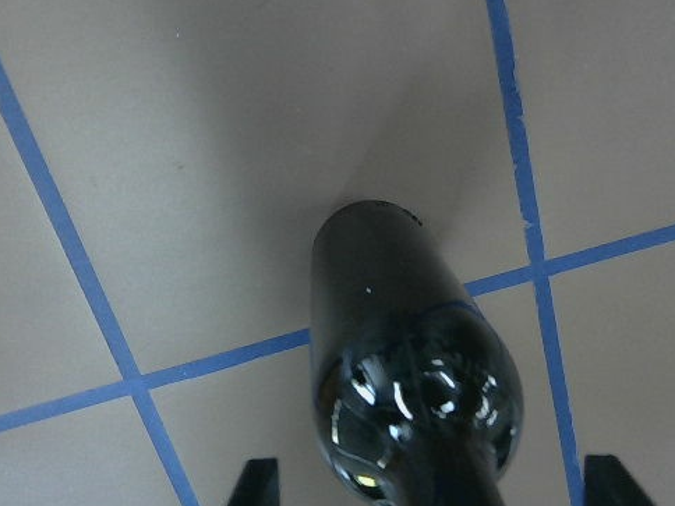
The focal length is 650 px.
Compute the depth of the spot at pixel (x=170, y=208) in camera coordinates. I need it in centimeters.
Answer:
Its depth is about 34.2 cm.
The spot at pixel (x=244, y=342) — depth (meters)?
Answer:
I'd estimate 0.373 m.
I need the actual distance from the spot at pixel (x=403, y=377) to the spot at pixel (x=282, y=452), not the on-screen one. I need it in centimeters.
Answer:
The distance is about 23.3 cm.
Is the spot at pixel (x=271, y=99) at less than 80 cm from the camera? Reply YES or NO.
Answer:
YES.
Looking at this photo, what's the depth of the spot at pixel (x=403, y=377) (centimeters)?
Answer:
It's roughly 19.1 cm from the lens.
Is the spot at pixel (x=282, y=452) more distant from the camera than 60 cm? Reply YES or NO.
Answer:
NO.
